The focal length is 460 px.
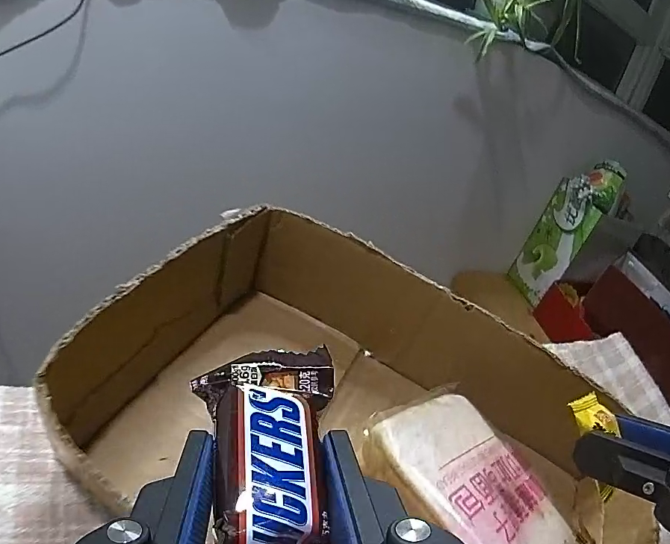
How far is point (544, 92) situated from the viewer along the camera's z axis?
0.642 meters

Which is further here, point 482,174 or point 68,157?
point 482,174

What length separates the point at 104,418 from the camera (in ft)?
0.572

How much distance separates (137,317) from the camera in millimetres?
175

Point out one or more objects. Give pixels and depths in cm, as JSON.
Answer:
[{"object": "yellow packet", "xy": [593, 416], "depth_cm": 16.7}, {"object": "open cardboard box", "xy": [158, 316], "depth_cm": 19.1}]

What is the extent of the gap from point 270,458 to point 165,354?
128 mm

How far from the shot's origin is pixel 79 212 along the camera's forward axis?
20.53 inches

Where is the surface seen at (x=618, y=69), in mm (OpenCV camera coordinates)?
(1271, -914, 1602)

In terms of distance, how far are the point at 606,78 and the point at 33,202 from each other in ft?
6.841

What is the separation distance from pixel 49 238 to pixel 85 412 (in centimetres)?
47.0

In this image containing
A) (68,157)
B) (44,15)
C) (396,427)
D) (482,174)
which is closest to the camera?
(396,427)

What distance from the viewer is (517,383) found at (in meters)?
0.233

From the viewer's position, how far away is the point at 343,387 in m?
0.237

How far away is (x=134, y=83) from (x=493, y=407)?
474mm

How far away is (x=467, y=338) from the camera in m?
0.236

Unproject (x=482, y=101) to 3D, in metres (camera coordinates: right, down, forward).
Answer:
(0.222, -0.253, 0.624)

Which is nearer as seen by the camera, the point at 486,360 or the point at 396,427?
the point at 396,427

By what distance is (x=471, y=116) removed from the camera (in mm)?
634
